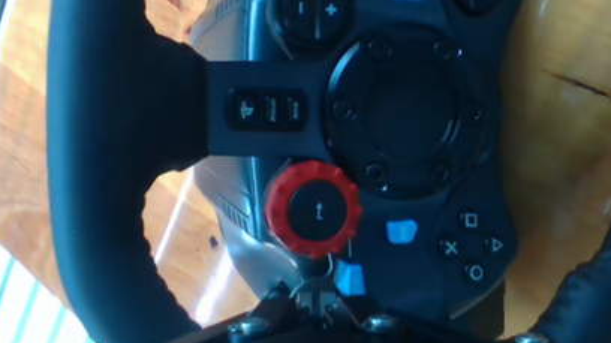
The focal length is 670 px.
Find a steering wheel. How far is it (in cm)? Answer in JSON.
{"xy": [135, 117], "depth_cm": 22.2}
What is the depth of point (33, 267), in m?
0.623
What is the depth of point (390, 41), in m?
0.260
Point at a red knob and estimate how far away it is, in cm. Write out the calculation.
Position in the image: (312, 208)
Edges: (267, 194), (358, 223)
Apparent size = √((358 − 267)² + (223 − 194)²) = 96 px
Real size ≈ 3.7 cm
Depth = focal length × real size ÷ apparent size = 670 × 3.7 ÷ 96 = 25.8 cm
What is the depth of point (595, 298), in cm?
27.6
